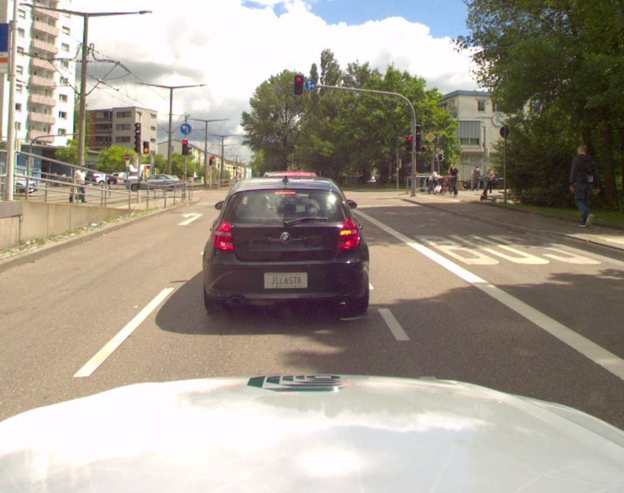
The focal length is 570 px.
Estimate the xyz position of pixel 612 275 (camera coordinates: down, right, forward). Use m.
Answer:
(0.35, 4.10, 8.12)

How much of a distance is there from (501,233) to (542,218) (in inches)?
115

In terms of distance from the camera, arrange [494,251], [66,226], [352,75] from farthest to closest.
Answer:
1. [352,75]
2. [66,226]
3. [494,251]

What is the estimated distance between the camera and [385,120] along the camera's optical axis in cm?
5573

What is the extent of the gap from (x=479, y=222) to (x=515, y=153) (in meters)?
7.47

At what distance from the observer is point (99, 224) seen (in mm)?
13971

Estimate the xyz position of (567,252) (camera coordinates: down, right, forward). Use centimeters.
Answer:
(4, 447, 1033)

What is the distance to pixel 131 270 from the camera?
8.48 meters

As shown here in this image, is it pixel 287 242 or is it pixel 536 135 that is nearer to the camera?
pixel 287 242

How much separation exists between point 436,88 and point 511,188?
1438 inches

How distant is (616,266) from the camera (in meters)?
8.95

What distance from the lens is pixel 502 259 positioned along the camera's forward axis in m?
9.51

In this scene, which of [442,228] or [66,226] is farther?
[442,228]

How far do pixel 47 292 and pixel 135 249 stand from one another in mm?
3750

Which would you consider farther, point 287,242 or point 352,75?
point 352,75

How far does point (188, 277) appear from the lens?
793cm

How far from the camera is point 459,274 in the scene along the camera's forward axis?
8173 millimetres

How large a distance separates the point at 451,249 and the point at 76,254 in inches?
267

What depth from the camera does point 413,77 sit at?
2373 inches

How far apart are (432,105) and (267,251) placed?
176ft

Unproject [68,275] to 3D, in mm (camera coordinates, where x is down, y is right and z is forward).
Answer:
(386, -3549, 8212)

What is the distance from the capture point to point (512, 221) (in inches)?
591

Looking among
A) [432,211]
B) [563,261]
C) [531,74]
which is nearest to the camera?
[563,261]
